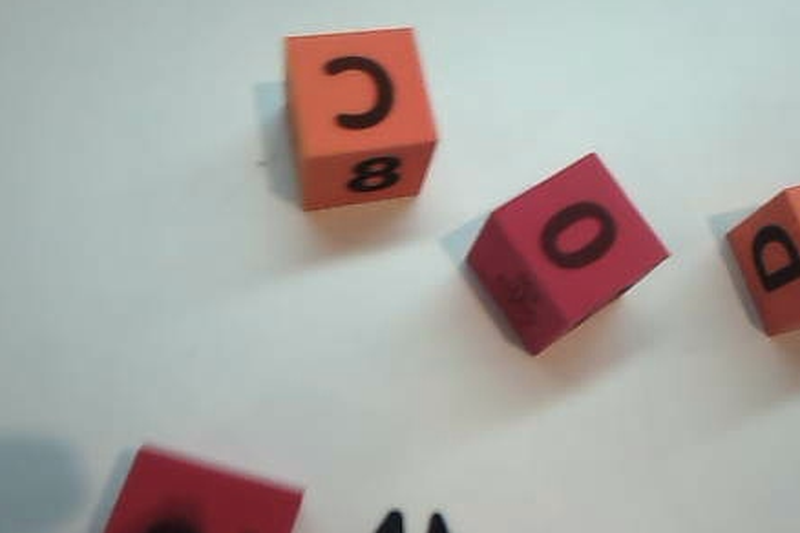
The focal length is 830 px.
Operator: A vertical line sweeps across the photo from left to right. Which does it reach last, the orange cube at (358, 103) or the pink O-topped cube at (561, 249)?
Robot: the pink O-topped cube
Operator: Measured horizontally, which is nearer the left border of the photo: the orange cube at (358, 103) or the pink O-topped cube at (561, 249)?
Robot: the orange cube
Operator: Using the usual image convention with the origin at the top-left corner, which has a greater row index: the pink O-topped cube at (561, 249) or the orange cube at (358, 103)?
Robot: the pink O-topped cube
